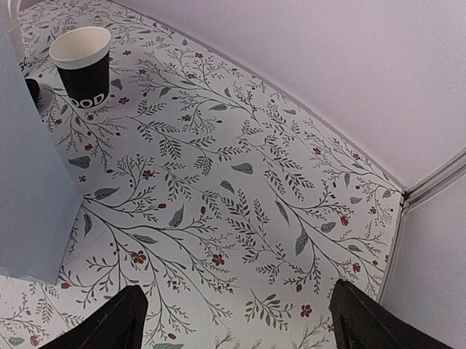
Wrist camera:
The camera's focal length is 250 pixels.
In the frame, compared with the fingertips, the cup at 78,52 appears higher.
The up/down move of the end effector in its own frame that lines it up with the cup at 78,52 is 125mm up.
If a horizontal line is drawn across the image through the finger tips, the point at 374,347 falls below it.
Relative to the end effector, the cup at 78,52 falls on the left.
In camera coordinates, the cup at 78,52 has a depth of 283mm.
